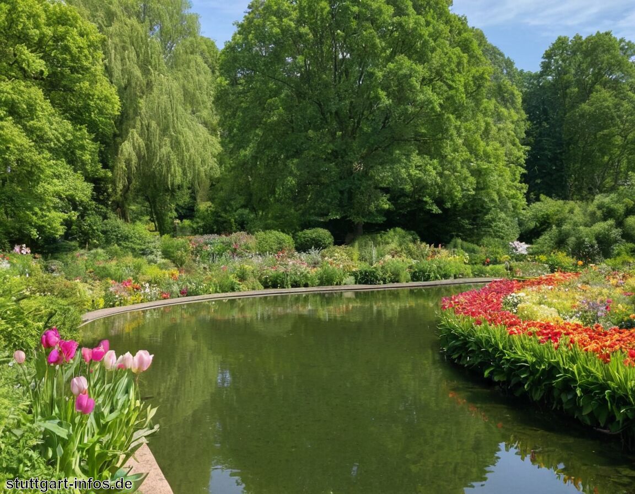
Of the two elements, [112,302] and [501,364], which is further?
[112,302]

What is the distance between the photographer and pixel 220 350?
28.6ft

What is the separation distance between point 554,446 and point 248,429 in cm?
293

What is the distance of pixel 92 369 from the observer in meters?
3.93

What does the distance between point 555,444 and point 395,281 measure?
12.7 metres

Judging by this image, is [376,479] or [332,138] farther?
[332,138]

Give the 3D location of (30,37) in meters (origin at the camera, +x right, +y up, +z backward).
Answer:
(-9.52, 6.96, -18.05)

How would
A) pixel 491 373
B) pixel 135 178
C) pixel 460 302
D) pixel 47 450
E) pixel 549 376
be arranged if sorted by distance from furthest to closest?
pixel 135 178, pixel 460 302, pixel 491 373, pixel 549 376, pixel 47 450

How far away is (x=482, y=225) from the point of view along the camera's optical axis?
1096 inches

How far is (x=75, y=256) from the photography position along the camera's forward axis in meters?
17.2

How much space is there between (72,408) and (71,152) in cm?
1923

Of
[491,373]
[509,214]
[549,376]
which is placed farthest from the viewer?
[509,214]

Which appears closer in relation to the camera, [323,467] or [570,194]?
[323,467]

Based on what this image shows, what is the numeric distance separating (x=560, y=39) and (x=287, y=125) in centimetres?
2941

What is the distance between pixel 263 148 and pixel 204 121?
4.75 metres

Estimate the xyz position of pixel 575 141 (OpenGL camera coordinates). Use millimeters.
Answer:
(19546, 7989, -41156)

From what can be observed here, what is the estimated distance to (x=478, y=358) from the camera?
731 cm

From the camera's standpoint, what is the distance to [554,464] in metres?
4.75

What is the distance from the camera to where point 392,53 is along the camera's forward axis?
83.4 ft

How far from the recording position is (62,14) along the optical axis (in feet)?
62.7

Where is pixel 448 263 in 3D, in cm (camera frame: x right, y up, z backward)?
(468, -60, -1934)

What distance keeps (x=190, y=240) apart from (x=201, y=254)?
2360 millimetres

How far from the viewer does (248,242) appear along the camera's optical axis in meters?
19.7
